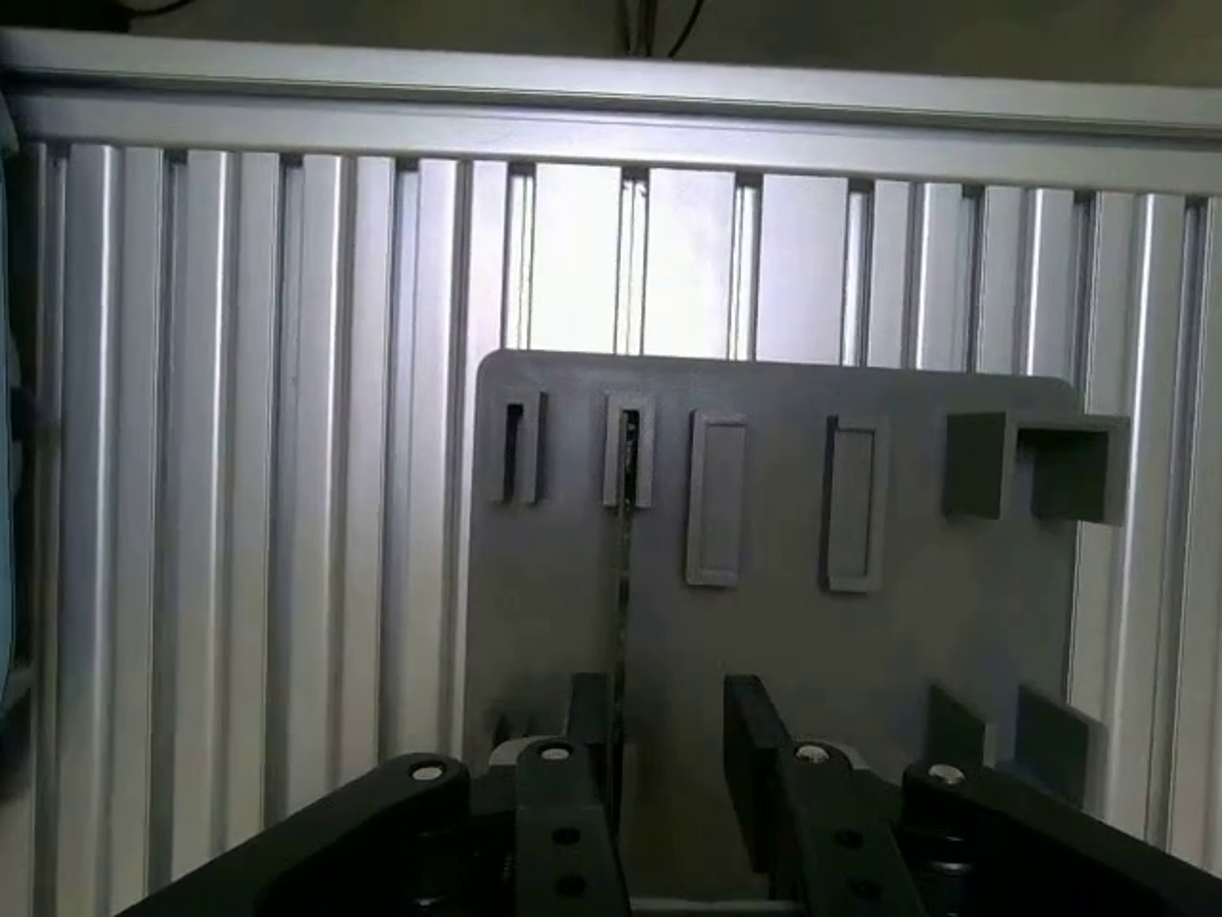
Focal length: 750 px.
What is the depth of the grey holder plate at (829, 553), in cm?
26.1
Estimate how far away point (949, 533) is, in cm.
25.8
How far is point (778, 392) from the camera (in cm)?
25.6
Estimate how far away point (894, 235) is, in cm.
26.3
